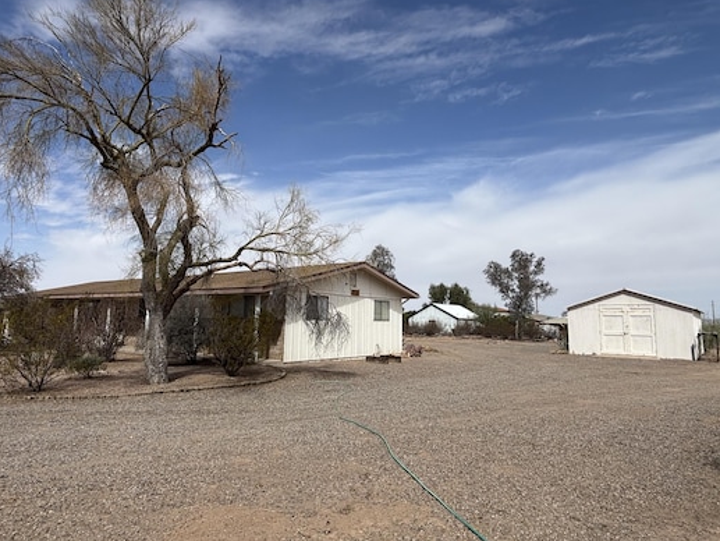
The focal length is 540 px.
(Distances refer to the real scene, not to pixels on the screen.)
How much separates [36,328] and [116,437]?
16.0 feet

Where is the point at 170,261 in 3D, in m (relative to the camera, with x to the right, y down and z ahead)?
(-4.37, -0.21, 12.53)

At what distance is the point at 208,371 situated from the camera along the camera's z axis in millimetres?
14565

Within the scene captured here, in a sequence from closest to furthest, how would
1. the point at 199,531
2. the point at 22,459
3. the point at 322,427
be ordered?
the point at 199,531
the point at 22,459
the point at 322,427

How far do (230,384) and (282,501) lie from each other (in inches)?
317

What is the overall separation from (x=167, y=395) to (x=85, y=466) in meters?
5.47

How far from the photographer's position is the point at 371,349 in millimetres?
20794

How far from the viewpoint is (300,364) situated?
57.5 feet

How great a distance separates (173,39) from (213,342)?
7151 mm

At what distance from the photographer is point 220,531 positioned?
13.4 feet

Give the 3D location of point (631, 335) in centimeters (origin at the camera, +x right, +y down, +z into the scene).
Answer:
(1181, 281, 2355)

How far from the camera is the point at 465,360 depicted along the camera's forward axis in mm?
21024

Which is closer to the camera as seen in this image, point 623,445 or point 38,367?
point 623,445

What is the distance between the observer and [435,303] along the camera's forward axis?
5621 centimetres

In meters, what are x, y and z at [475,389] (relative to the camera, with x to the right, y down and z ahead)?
(2.67, 2.75, 12.58)

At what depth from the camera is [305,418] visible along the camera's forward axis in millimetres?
8751

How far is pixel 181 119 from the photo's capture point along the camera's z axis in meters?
12.0

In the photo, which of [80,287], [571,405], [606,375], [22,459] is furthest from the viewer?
[80,287]

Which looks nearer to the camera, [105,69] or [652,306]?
[105,69]

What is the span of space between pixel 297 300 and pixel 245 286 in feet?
6.17

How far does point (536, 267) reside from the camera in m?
45.8

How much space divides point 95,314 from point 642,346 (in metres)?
22.4

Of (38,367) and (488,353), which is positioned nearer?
(38,367)
